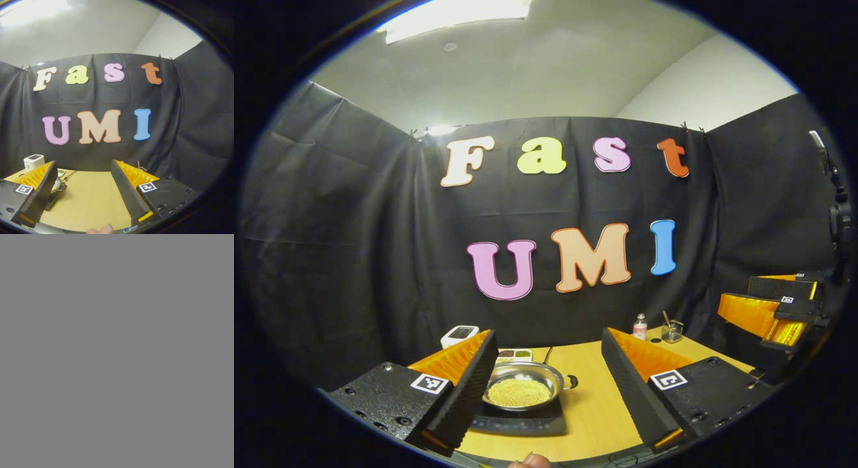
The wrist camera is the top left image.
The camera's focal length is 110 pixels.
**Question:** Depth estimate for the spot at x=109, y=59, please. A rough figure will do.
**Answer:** Around 38in.

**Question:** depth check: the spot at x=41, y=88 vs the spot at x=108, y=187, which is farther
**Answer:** The spot at x=41, y=88 is further.

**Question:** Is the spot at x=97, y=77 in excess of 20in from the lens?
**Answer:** yes

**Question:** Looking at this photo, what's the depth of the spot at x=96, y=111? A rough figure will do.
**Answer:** Its depth is about 34in.

